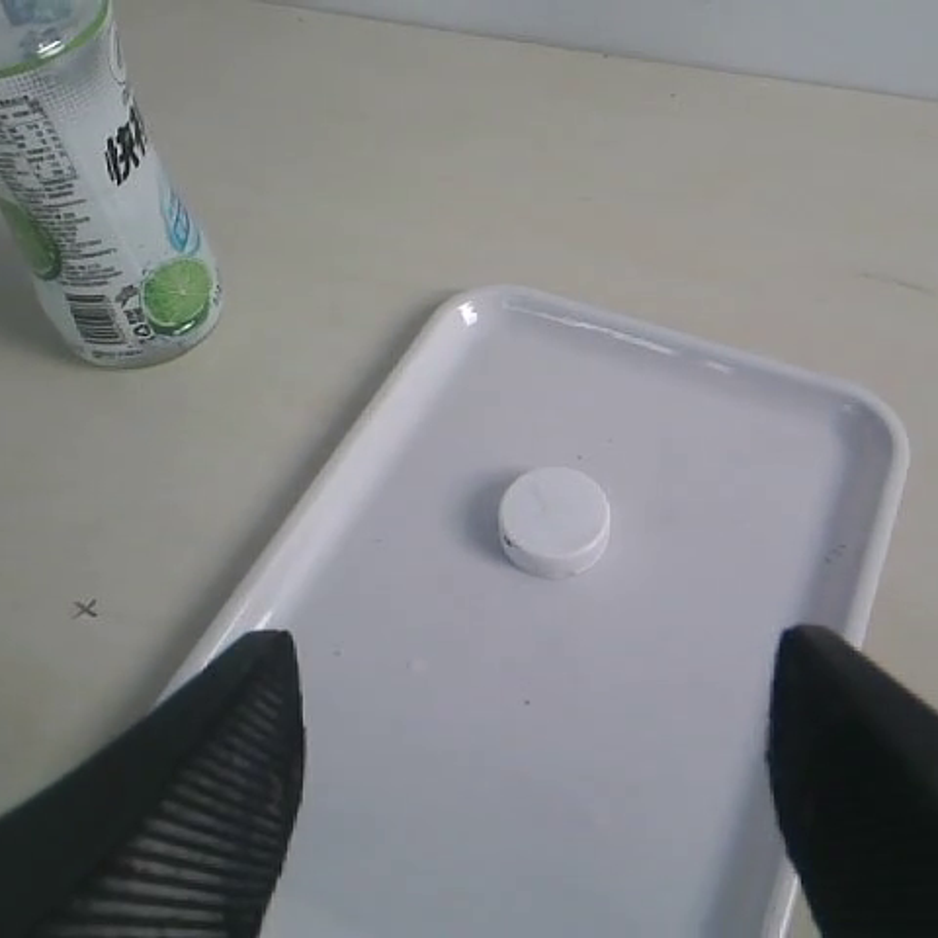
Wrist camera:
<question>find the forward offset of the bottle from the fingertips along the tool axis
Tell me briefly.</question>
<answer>The bottle is 22.4 centimeters ahead.</answer>
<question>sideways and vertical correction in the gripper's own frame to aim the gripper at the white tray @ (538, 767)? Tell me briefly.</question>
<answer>Go 0.3 centimeters to the right and 12.8 centimeters down.</answer>
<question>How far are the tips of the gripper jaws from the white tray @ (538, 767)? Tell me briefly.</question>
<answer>It's 19.2 centimeters.</answer>
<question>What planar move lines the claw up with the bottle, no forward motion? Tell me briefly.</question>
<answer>You'd go 15.6 centimeters to the left and 7.1 centimeters up.</answer>
